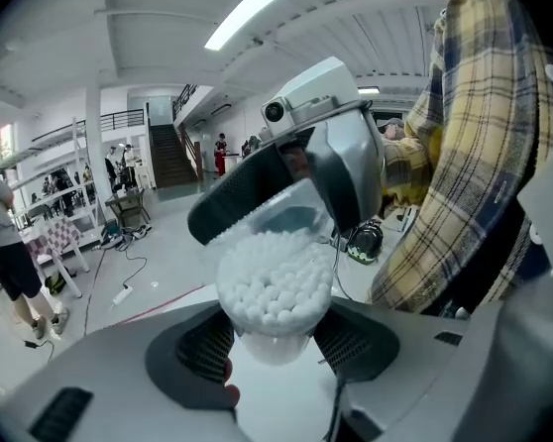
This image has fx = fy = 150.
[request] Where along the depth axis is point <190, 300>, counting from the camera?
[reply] The range from the camera to point <190, 300> is 0.38 m.
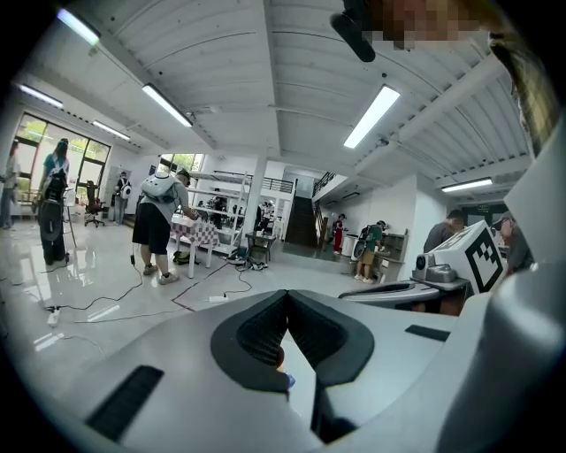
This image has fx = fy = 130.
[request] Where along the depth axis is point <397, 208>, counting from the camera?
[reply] The range from the camera to point <397, 208> is 2.84 m.
